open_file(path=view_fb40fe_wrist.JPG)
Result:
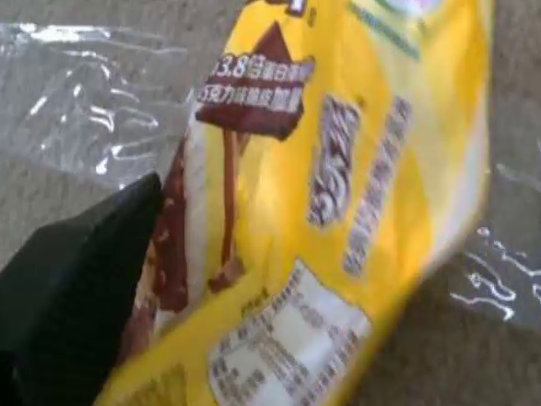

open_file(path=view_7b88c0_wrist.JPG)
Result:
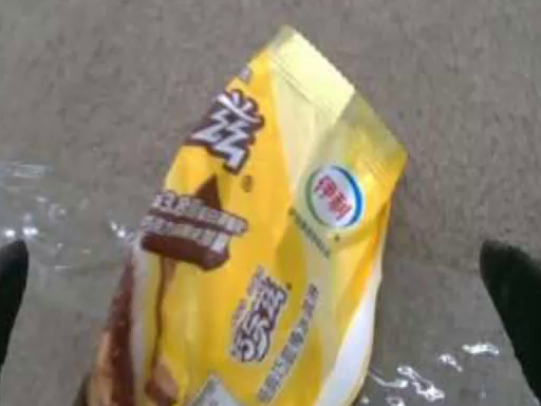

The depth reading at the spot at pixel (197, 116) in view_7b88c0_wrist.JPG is 21cm.
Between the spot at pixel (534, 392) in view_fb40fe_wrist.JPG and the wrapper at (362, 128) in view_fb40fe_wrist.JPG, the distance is 6cm.
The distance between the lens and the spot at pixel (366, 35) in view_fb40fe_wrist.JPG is 11cm.
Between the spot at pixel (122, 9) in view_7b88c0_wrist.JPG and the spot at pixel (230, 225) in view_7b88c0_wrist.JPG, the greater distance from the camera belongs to the spot at pixel (122, 9) in view_7b88c0_wrist.JPG.
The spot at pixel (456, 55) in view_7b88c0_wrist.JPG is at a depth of 20cm.
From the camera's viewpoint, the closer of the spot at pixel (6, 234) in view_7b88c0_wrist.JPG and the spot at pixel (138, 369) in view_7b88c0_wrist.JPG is the spot at pixel (138, 369) in view_7b88c0_wrist.JPG.
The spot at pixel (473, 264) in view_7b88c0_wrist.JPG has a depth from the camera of 17cm.
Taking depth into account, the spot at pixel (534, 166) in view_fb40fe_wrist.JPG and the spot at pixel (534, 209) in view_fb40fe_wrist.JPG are 1cm apart.
